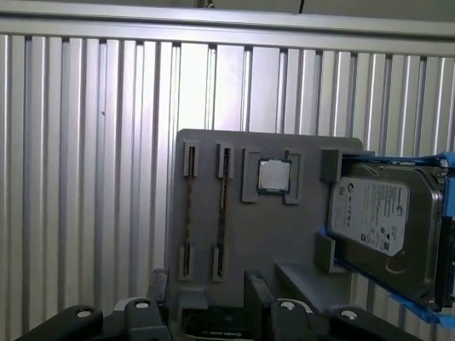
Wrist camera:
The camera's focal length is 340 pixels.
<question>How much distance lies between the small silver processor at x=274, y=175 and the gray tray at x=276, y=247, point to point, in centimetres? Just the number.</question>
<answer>8.2</answer>
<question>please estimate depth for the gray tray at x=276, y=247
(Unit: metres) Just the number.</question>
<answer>0.373</answer>
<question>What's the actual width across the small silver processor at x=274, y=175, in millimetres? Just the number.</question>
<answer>33</answer>
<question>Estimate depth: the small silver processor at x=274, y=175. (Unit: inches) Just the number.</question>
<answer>14.0</answer>
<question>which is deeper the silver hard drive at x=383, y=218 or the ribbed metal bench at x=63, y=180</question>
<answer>ribbed metal bench</answer>
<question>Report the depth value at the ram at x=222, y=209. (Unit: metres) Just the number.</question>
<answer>0.364</answer>
